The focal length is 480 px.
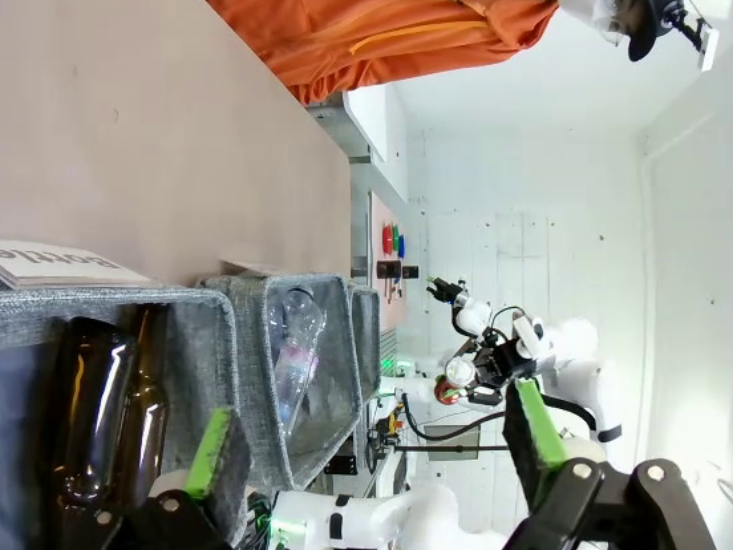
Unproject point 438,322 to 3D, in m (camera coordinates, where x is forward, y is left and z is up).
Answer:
(3.554, -0.541, -0.351)

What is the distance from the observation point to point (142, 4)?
35.3 centimetres

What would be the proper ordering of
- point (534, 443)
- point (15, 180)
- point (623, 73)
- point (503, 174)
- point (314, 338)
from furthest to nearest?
point (503, 174)
point (623, 73)
point (314, 338)
point (15, 180)
point (534, 443)

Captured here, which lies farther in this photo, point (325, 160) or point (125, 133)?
point (325, 160)

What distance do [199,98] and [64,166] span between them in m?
0.218

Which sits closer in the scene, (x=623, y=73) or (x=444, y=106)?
(x=623, y=73)

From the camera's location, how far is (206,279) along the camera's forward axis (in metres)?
0.487

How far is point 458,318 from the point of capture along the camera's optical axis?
2.056 meters

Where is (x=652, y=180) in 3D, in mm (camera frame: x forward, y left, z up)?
(3042, -2090, 694)

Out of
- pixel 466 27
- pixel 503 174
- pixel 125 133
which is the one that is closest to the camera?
pixel 125 133

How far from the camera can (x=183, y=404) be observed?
1.244ft

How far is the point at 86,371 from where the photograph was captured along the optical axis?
262 mm

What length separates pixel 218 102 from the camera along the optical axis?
50.9 cm

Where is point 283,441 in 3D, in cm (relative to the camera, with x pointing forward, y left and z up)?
(42.6, 7.7, -15.5)

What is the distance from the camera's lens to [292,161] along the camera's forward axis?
2.489ft

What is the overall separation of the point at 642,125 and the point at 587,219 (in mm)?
827

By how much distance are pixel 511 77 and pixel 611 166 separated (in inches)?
49.76

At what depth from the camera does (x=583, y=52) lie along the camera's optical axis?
2202 mm

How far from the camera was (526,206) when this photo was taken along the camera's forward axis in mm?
3473

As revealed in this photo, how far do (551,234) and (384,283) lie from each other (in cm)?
183.6

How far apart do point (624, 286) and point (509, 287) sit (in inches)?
35.10

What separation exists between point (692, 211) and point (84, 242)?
313.8 cm

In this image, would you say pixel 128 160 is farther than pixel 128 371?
Yes
